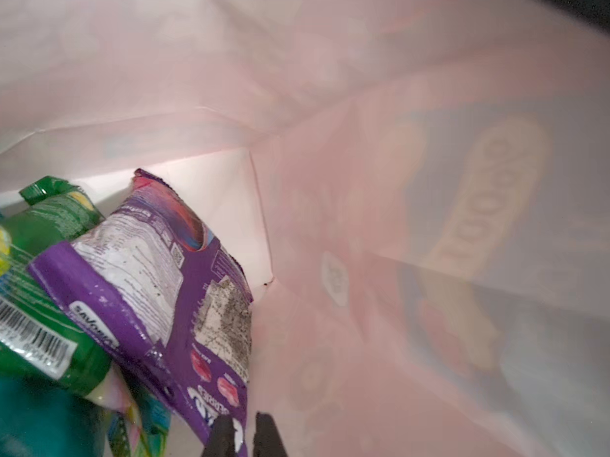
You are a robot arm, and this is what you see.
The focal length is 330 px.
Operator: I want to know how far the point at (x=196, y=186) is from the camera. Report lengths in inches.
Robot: 9.5 inches
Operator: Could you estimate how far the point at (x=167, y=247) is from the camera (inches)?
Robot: 6.1 inches
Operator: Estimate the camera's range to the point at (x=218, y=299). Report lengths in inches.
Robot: 7.0 inches
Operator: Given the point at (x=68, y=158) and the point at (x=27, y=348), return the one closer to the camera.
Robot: the point at (x=27, y=348)
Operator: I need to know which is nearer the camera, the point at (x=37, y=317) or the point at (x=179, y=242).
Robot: the point at (x=37, y=317)
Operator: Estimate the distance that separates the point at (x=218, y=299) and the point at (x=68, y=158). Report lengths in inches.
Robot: 4.4 inches
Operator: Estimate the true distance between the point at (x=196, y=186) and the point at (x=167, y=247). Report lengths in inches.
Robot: 3.8 inches
